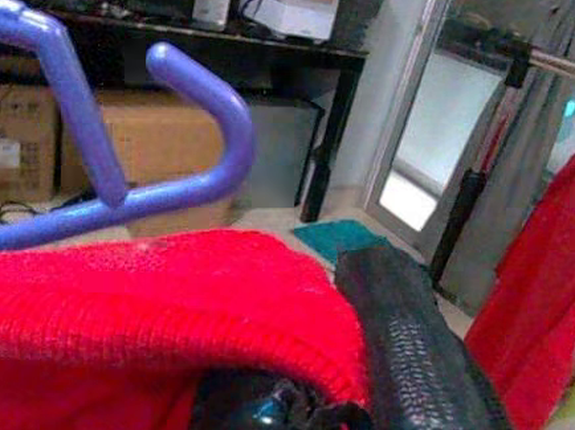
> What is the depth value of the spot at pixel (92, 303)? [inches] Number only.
2.6
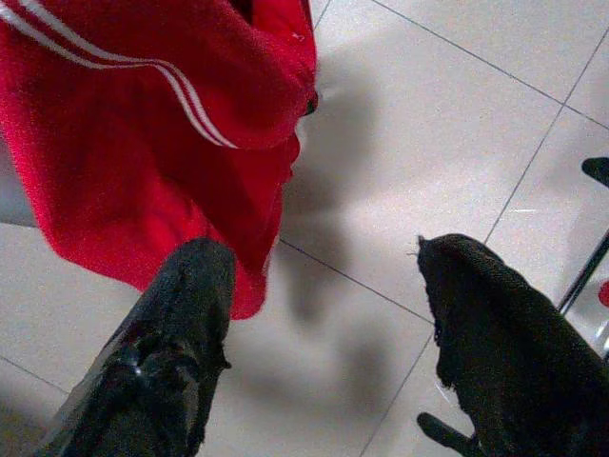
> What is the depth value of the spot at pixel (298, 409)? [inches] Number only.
34.0
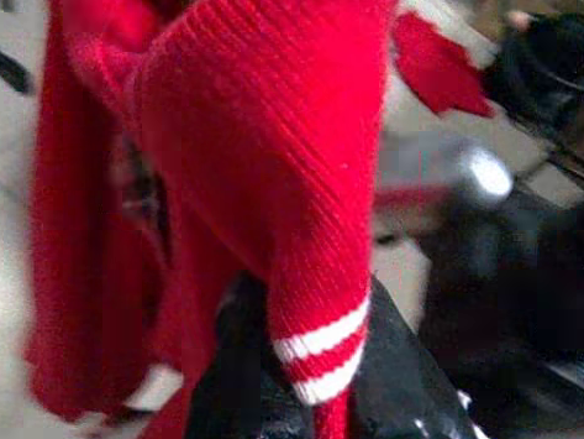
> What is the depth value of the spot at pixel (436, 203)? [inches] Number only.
16.4
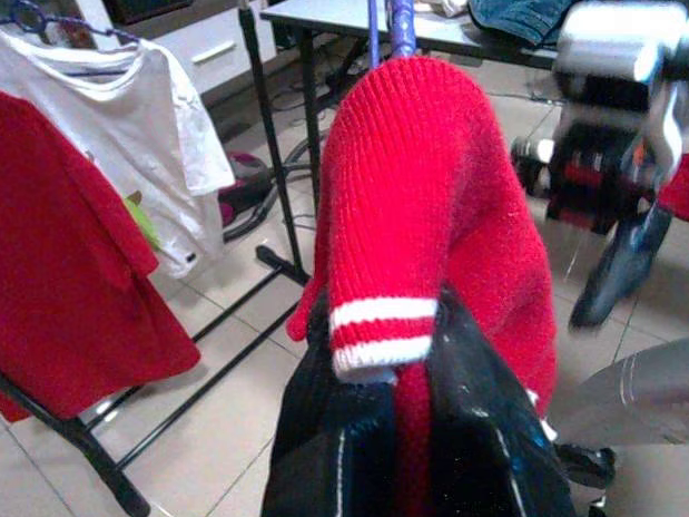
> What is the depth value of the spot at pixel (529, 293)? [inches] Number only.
4.0
